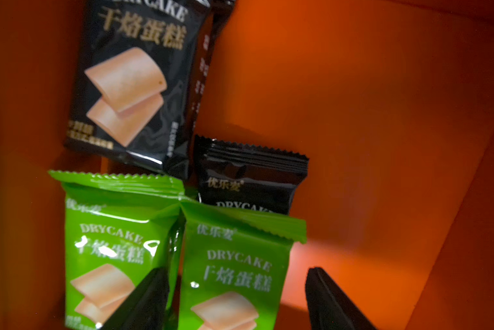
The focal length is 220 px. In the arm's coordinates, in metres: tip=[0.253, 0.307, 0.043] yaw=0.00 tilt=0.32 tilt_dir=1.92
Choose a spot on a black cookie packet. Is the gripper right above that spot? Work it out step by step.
Black cookie packet: at (247, 176)
Going straight down, the gripper lands at: (229, 281)
Offset right in the image ≈ 0.007 m
Offset up in the image ≈ 0.042 m
Image right, in the arm's axes = (cos(yaw), sin(yaw)) = (cos(0.00), sin(0.00)) = (1.000, 0.000)
Image up, in the arm's axes = (-sin(yaw), cos(yaw)) = (0.000, 1.000)
Move = offset right · image right + offset up · image up = 0.007 · (1.000, 0.000) + 0.042 · (0.000, 1.000) = (0.007, 0.042) m
Goal = tip + move = (0.253, 0.307) + (0.007, 0.042) = (0.260, 0.349) m
Length of the move = √(0.007² + 0.042²) = 0.043 m
Lined up (within 0.02 m)? 0.043 ≥ 0.02, so no
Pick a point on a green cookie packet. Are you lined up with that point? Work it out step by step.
Green cookie packet: at (239, 242)
Going straight down, the gripper lands at: (229, 281)
Offset right in the image ≈ 0.004 m
Offset up in the image ≈ 0.018 m
Image right, in the arm's axes = (cos(yaw), sin(yaw)) = (cos(0.00), sin(0.00)) = (1.000, 0.000)
Image up, in the arm's axes = (-sin(yaw), cos(yaw)) = (0.000, 1.000)
Move = offset right · image right + offset up · image up = 0.004 · (1.000, 0.000) + 0.018 · (0.000, 1.000) = (0.004, 0.018) m
Goal = tip + move = (0.253, 0.307) + (0.004, 0.018) = (0.257, 0.325) m
Length of the move = √(0.004² + 0.018²) = 0.018 m
Lined up (within 0.02 m)? 0.018 < 0.02, so yes
